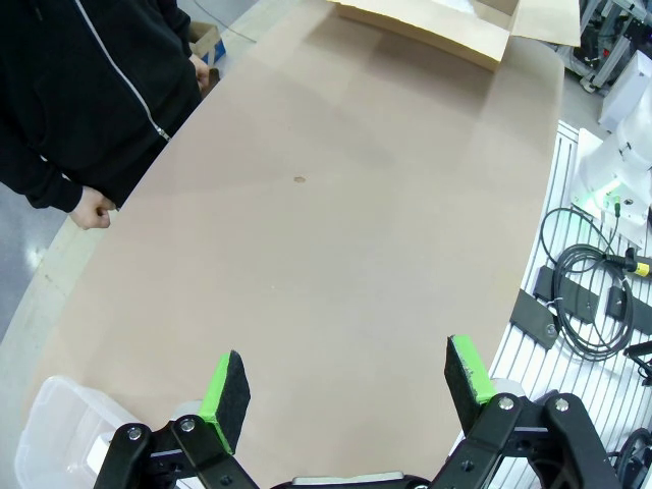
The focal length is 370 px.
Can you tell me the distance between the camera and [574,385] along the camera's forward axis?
1.794 feet

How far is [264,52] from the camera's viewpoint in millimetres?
634

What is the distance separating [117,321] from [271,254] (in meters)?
0.251

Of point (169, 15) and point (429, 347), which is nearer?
point (429, 347)

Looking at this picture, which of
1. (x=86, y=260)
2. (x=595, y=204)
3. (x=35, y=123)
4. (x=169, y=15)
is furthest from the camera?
(x=86, y=260)

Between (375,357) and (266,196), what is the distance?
10.69 inches

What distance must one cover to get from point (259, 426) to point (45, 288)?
5.142 feet

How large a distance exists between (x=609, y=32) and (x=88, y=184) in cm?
248.8

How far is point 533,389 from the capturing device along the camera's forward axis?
1.819ft

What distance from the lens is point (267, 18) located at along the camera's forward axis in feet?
6.129

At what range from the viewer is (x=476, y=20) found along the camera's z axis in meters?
0.505

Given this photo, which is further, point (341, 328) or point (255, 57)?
point (255, 57)

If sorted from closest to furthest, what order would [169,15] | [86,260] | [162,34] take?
1. [162,34]
2. [169,15]
3. [86,260]

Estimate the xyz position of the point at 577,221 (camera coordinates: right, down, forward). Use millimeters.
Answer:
(536, -57, 656)

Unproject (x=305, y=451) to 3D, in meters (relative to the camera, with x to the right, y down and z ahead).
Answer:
(-0.024, 0.254, 0.413)

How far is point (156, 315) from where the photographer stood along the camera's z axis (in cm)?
47.5

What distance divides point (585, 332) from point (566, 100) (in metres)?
1.789

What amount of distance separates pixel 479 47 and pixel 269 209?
0.403 m

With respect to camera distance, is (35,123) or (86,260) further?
(86,260)

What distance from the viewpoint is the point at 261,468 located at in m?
0.407

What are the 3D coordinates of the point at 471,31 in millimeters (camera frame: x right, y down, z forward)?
(233, -346, 485)

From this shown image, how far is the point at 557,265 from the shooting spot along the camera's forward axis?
2.013 ft

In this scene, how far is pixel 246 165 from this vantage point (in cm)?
54.8
